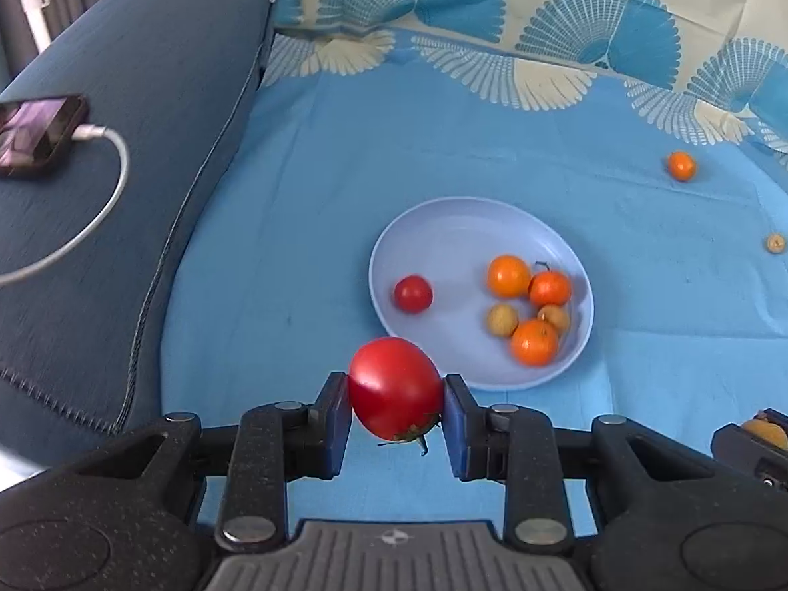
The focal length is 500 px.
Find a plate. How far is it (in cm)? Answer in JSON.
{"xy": [451, 233], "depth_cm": 45.5}
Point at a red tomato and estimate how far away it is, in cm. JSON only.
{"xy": [395, 396], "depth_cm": 13.0}
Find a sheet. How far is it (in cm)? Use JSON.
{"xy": [677, 339], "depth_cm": 41.7}
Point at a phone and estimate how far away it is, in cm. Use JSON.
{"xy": [0, 140], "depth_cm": 24.8}
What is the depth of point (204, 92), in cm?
42.3
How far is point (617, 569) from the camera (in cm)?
5.0
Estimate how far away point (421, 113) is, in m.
0.570
